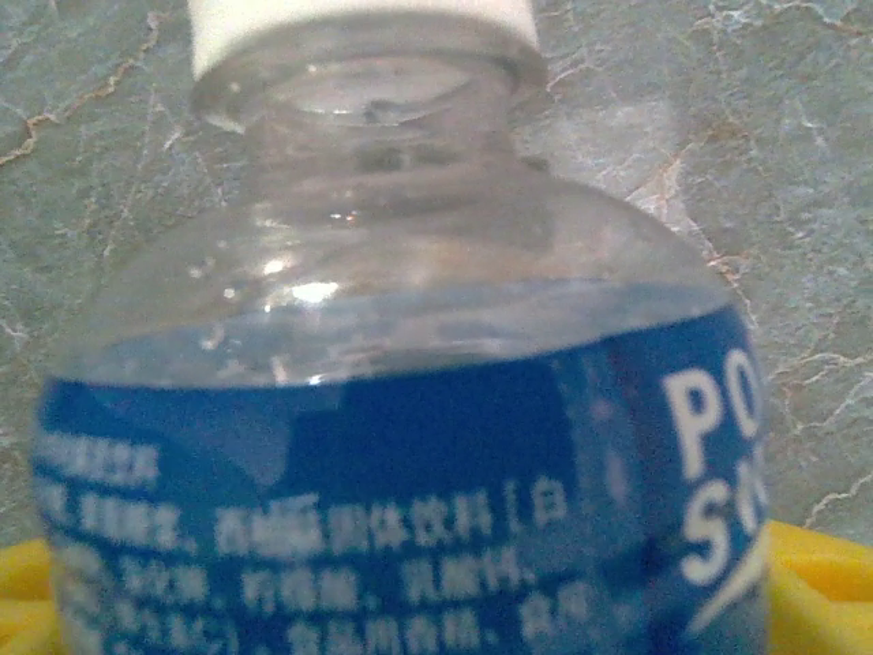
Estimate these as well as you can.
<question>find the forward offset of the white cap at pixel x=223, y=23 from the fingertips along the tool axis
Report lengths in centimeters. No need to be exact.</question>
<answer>2 cm.</answer>
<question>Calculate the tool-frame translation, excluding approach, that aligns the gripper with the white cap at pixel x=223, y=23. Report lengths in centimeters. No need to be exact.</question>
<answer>3 cm left, 8 cm up.</answer>
